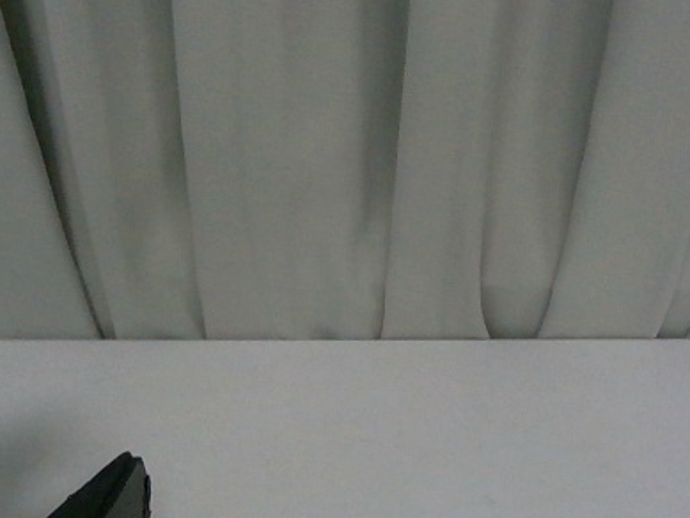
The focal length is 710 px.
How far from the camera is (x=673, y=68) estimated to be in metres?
0.434

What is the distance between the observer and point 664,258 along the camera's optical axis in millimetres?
514

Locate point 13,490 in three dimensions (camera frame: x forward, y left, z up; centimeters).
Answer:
(44.4, 21.3, -14.9)

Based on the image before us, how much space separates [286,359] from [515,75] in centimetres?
27.5

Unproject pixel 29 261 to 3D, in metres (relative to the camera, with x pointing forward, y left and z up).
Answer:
(0.536, 0.240, -0.002)

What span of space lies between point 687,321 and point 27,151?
521 millimetres

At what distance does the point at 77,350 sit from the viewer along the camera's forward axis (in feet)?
1.908

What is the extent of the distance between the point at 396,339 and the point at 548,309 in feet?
0.410

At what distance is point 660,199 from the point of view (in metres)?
0.483

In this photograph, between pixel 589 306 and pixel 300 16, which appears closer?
pixel 300 16

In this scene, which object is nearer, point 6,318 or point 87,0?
point 87,0

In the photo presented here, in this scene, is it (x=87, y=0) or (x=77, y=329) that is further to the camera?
(x=77, y=329)

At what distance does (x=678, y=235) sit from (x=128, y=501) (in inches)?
19.36

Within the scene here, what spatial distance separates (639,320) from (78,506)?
54.5 cm

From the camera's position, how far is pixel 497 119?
1.542 ft

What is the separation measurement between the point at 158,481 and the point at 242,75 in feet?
0.868

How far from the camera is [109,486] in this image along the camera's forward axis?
0.087 m

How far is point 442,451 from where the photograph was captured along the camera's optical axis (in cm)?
47.3

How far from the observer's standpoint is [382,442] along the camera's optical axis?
48.2cm

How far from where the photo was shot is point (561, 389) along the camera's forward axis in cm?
53.2

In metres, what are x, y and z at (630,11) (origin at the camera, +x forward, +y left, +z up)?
(0.419, -0.167, 0.144)
